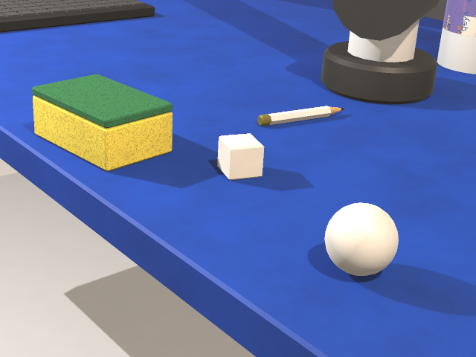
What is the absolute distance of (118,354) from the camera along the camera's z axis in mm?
1587

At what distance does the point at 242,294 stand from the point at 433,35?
68.4 centimetres

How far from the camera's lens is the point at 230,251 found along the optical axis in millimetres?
431

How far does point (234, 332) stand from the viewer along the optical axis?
0.40 m

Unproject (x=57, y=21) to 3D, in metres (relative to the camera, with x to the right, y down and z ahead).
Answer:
(-0.218, -0.190, 0.904)

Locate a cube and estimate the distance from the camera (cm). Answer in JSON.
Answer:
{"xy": [240, 156], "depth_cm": 51.5}

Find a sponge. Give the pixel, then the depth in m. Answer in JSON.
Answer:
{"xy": [103, 120], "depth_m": 0.508}

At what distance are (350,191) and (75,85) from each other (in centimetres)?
22.4

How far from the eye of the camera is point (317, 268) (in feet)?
1.37

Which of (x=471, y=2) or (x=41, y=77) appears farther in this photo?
(x=471, y=2)

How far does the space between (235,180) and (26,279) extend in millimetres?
1430

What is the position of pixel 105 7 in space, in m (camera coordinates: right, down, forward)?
(-0.168, -0.216, 0.949)

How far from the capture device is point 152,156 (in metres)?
0.55

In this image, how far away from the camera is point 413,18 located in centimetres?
66.0

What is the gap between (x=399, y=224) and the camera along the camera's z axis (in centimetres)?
47.4

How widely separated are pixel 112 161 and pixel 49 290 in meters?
1.35

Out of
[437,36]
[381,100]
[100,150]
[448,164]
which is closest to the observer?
[100,150]

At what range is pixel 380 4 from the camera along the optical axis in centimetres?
66.8
